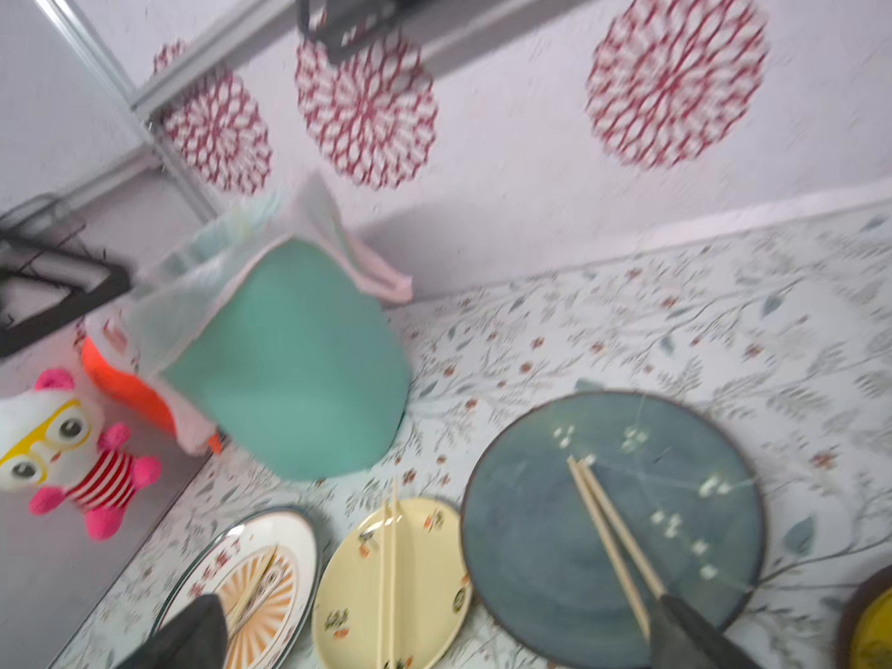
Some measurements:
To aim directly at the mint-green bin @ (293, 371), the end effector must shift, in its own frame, down.
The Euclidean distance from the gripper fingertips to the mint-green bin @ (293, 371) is 35cm.
